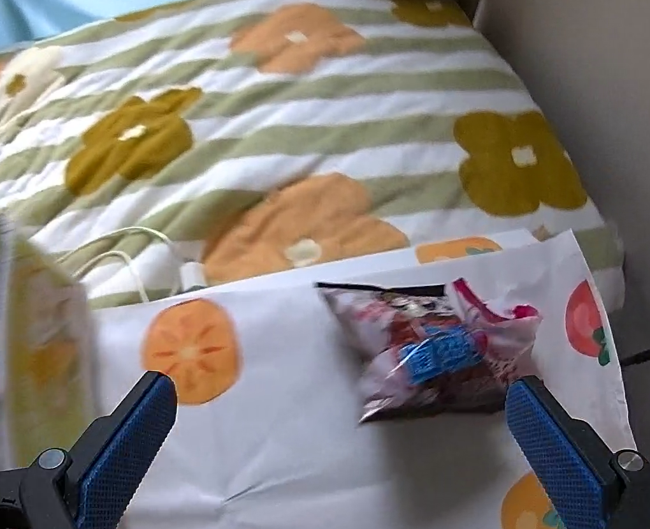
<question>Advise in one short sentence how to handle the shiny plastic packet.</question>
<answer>Grip it gently across its middle so the thin plastic doesn't tear or slip.</answer>
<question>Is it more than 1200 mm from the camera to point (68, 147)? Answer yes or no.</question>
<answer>No</answer>
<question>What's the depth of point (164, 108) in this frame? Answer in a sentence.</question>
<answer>The camera is 726 mm from point (164, 108).</answer>
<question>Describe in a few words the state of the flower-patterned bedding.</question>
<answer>Spread out flat</answer>
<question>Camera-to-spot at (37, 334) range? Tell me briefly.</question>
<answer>About 219 mm from the camera.</answer>
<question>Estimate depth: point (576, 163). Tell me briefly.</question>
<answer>Looks like 735 mm.</answer>
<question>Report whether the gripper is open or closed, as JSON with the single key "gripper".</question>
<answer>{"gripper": "open"}</answer>
